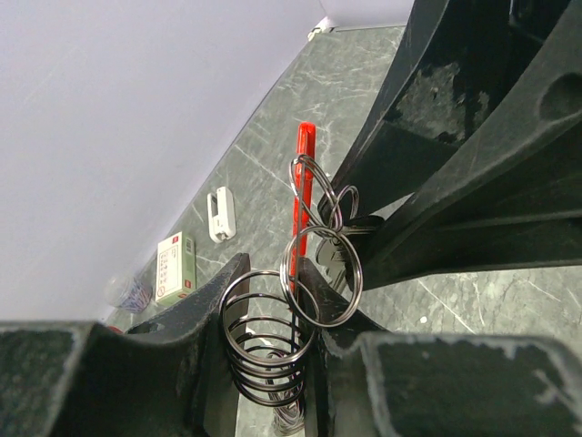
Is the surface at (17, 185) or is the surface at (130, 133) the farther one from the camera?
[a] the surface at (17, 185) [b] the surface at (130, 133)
b

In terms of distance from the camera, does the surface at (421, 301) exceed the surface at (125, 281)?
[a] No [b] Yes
a

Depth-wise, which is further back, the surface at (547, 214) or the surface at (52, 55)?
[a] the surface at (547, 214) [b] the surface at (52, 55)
b

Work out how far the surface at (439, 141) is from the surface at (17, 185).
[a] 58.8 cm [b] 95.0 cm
a

